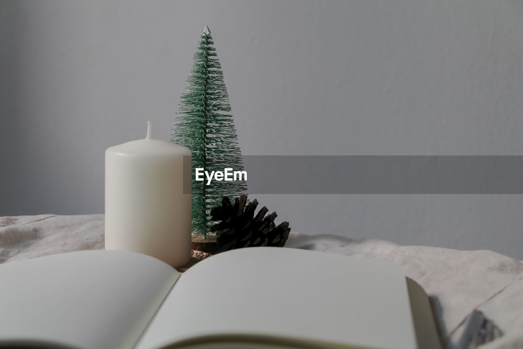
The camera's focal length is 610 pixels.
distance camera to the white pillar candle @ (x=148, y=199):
462 mm
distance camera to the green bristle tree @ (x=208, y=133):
542 mm
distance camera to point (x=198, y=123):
543 mm
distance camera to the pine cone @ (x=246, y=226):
514 mm
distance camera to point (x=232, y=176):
550 mm
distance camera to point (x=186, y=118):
550 mm
